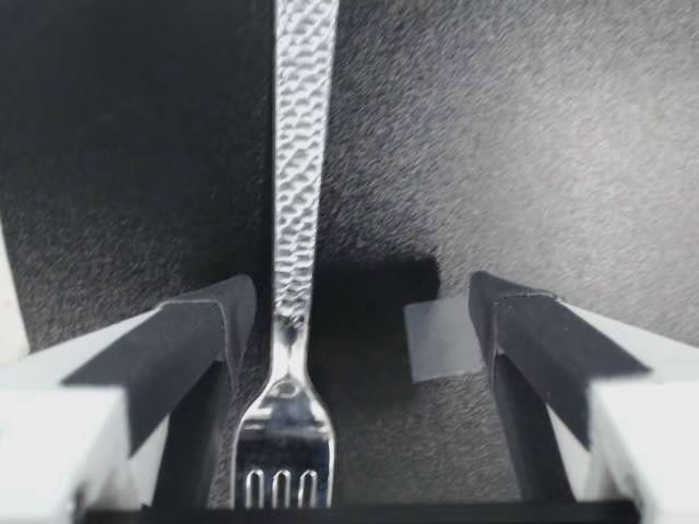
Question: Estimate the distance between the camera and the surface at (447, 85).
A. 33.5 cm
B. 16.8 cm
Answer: B

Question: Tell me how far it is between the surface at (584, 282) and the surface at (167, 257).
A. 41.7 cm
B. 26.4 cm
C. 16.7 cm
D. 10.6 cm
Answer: D

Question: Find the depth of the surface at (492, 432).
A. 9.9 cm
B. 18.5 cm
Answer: B

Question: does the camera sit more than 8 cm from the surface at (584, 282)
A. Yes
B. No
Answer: A

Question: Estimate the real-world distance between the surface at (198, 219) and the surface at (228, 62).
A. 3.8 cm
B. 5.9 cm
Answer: A

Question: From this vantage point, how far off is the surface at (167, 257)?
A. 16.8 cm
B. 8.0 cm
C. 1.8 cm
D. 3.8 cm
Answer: A

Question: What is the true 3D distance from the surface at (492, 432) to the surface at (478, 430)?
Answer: 0.4 cm

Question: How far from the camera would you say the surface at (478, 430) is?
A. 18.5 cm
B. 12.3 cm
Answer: A

